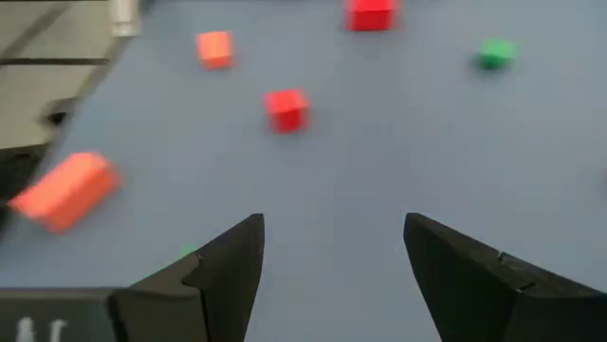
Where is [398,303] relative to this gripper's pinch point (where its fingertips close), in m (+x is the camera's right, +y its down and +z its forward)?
(0.054, 0.071, 0.101)

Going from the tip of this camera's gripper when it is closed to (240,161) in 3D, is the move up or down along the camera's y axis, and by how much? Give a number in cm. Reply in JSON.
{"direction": "up", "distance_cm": 3.0}

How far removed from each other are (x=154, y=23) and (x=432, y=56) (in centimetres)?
39.2

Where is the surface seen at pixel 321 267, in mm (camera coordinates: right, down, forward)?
(12, 69, 226)

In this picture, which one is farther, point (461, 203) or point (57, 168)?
point (57, 168)

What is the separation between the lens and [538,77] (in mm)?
340

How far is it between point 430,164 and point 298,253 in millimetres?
143

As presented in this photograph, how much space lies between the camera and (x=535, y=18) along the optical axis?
409 millimetres

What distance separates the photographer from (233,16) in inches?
17.54

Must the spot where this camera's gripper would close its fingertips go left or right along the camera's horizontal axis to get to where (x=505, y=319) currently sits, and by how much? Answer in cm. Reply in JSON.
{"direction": "right", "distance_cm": 2.9}

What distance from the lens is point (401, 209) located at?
0.825 feet

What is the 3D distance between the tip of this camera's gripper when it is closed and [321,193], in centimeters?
15.4

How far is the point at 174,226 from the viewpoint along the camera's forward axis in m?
0.251

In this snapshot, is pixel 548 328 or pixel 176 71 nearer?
pixel 548 328

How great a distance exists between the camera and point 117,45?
0.415m

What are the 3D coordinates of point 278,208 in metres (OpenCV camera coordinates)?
(-0.022, 0.029, 0.257)

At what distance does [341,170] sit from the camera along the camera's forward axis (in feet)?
0.908

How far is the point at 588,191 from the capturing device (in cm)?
25.4

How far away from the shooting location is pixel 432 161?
27.9 cm

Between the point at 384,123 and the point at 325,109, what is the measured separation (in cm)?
6.2

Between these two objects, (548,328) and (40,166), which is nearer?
(548,328)

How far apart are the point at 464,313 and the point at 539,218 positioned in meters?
0.224

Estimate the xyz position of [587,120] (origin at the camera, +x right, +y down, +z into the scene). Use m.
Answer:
(0.278, -0.052, 0.300)

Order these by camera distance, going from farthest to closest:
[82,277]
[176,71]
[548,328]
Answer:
[176,71] → [82,277] → [548,328]

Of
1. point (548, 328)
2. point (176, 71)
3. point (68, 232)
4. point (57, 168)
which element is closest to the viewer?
point (548, 328)

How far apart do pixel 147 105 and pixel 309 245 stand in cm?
24.3

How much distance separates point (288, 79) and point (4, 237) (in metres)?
0.298
